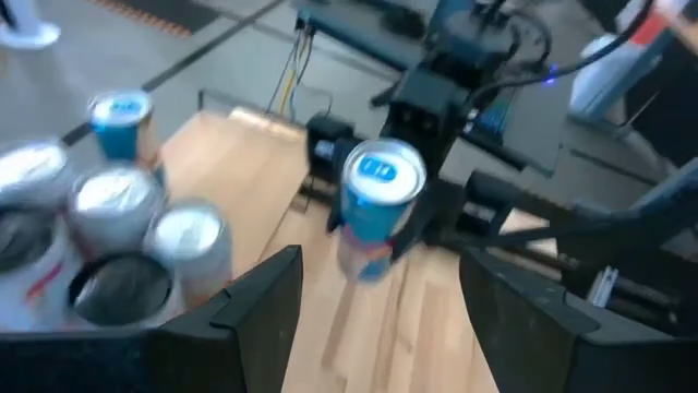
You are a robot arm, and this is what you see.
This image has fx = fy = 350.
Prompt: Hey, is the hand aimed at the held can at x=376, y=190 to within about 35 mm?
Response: yes

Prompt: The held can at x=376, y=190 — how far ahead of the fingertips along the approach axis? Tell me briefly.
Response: 110 mm from the fingertips.

